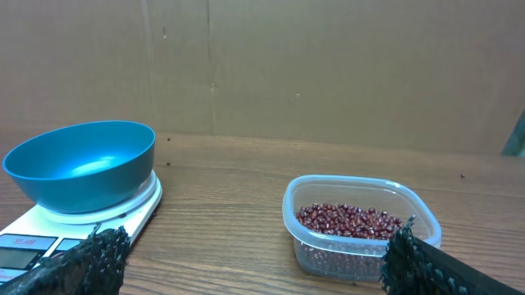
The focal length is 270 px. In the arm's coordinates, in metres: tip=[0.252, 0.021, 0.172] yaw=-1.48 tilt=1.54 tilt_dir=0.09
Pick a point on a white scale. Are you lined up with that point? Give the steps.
White scale: pixel (33, 241)
Where the gripper would land if lowered vertically: below the picture
Offset right in the picture ≈ -0.255 m
Offset up in the picture ≈ 0.149 m
Picture right, in the arm's axes = (cos(yaw), sin(yaw)) = (cos(-1.48), sin(-1.48)) = (0.091, -0.996)
Picture up, in the arm's axes = (-sin(yaw), cos(yaw)) = (0.996, 0.091)
Move = offset right × picture right + offset up × picture up = -0.255 × (0.091, -0.996) + 0.149 × (0.996, 0.091) = (0.125, 0.268) m
Goal = tip + move = (0.252, 0.021) + (0.125, 0.268) = (0.377, 0.289) m
Distance to move = √(0.125² + 0.268²) = 0.296 m
Lined up (within 0.02 m)? 0.296 ≥ 0.02, so no
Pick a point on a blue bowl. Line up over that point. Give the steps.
Blue bowl: pixel (83, 165)
Where the gripper would land if lowered vertically: below the picture
Offset right in the picture ≈ -0.267 m
Offset up in the picture ≈ 0.274 m
Picture right, in the arm's axes = (cos(yaw), sin(yaw)) = (cos(-1.48), sin(-1.48)) = (0.091, -0.996)
Picture up, in the arm's axes = (-sin(yaw), cos(yaw)) = (0.996, 0.091)
Move = offset right × picture right + offset up × picture up = -0.267 × (0.091, -0.996) + 0.274 × (0.996, 0.091) = (0.249, 0.291) m
Goal = tip + move = (0.252, 0.021) + (0.249, 0.291) = (0.501, 0.312) m
Distance to move = √(0.249² + 0.291²) = 0.383 m
Lined up already (within 0.02 m)? 0.383 ≥ 0.02, so no
